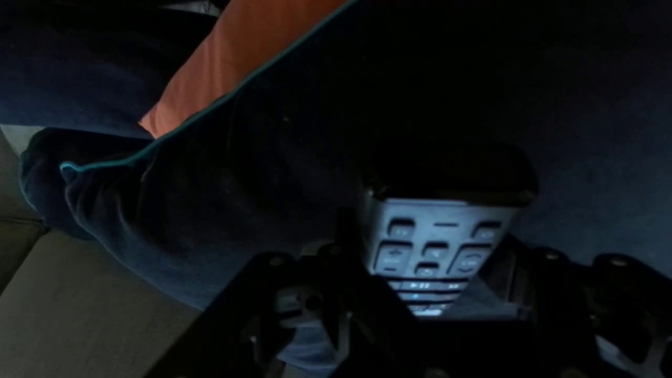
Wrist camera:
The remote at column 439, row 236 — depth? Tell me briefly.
Close to 12.2 cm.
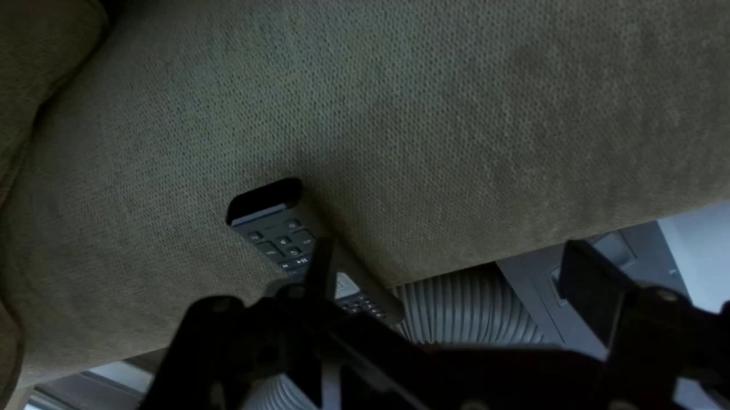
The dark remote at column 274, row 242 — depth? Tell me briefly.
Close to 25.3 cm.
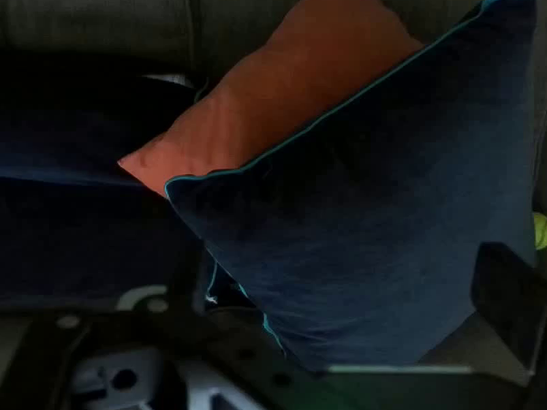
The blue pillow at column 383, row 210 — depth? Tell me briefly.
Close to 49.8 cm.
